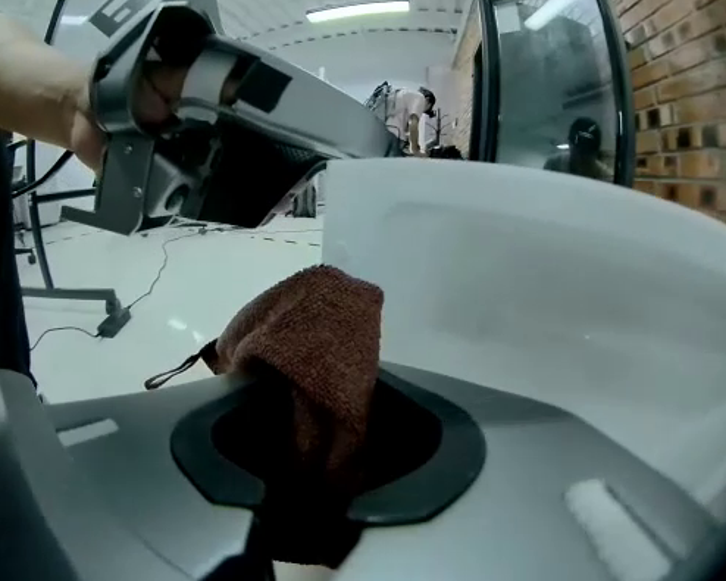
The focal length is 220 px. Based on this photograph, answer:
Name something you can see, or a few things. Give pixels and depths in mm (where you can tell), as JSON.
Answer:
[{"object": "bunched brown cloth", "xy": [318, 321], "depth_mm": 83}, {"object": "door", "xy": [563, 277]}]

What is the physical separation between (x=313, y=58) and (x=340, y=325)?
4.377 meters

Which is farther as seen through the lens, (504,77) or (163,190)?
(504,77)

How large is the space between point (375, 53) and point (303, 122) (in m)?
4.149

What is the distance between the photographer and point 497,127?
0.444 metres

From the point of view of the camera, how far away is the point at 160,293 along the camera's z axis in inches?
24.87

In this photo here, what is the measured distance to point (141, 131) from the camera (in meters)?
0.051

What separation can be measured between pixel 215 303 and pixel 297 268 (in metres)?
0.468

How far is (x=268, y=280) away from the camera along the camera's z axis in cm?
89.2

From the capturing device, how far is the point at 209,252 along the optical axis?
1114 millimetres

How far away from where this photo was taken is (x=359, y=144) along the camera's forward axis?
89 mm

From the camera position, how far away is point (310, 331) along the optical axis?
0.266ft

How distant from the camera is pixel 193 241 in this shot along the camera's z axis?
4.114 feet

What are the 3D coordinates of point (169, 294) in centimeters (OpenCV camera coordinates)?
(-70.3, 4.4, 63.9)

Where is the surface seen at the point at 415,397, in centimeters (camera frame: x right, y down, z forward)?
(1.9, 3.7, 7.6)

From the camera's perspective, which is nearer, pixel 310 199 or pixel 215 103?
pixel 215 103

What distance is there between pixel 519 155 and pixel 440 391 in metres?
0.635

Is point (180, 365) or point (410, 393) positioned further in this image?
point (180, 365)
